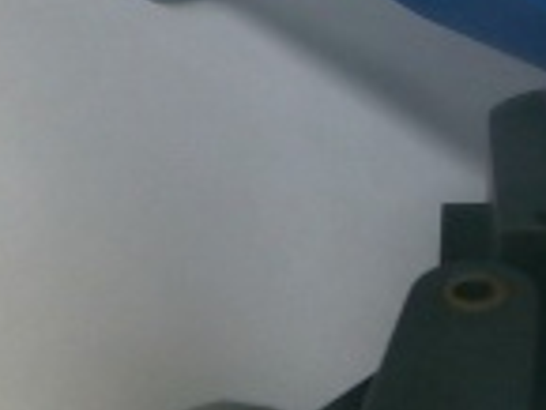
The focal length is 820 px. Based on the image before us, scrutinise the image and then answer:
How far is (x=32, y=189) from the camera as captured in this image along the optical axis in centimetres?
13.7

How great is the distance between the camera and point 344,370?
0.371 ft

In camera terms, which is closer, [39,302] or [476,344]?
[476,344]

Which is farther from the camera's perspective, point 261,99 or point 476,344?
point 261,99

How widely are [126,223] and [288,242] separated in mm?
25

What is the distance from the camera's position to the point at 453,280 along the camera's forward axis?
70 millimetres

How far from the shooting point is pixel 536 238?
72 millimetres

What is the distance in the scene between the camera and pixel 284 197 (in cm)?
12.7

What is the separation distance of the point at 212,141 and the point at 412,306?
0.237 feet

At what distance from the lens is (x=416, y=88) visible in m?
0.13

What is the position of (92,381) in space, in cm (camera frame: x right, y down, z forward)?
(-2.2, 2.3, 12.0)

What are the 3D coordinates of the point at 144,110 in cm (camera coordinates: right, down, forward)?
(-2.0, -1.5, 14.0)

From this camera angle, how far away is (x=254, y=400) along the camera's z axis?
11.4cm

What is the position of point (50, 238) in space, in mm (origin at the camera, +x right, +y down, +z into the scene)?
(-31, 4, 132)

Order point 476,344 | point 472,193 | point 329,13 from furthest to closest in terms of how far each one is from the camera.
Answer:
point 329,13 → point 472,193 → point 476,344

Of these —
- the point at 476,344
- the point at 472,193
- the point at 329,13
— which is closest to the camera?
the point at 476,344

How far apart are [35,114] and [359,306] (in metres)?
0.06

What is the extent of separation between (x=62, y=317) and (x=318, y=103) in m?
0.05

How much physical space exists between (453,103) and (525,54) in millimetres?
31

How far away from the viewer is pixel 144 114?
0.14m

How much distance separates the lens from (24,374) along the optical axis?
0.12 meters
